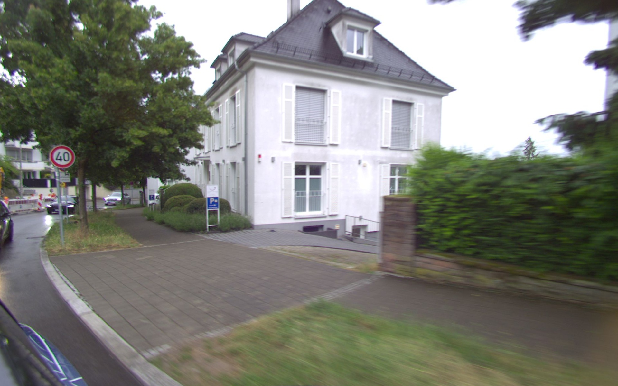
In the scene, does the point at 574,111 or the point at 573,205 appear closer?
the point at 573,205

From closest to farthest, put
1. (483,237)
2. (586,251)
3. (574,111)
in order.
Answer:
(586,251), (483,237), (574,111)

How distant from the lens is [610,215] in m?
3.96

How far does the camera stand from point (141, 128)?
29.1 ft

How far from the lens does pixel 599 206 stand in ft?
13.1

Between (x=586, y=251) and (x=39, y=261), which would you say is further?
(x=39, y=261)

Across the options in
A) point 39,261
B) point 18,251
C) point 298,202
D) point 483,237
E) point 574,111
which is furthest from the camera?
point 298,202

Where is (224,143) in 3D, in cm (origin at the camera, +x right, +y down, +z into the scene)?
(-408, -243, 1647)

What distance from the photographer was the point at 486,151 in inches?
203

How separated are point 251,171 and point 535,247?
9.72 meters

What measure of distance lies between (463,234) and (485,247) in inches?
14.7

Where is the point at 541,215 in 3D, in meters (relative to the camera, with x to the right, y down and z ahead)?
(3.33, 0.32, 4.51)

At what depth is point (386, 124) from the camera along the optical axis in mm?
15001

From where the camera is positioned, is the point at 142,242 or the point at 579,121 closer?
the point at 579,121

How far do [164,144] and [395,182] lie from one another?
35.6ft

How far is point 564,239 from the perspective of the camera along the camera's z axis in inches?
168

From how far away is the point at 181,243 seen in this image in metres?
9.55

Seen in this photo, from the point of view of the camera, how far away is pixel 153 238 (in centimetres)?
1102

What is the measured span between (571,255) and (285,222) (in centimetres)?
978

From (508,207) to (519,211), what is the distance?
0.16 meters

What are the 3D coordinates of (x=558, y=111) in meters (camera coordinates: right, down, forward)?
(4.49, -1.38, 5.67)

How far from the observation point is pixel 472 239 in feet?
16.6

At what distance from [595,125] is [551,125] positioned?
0.62 meters
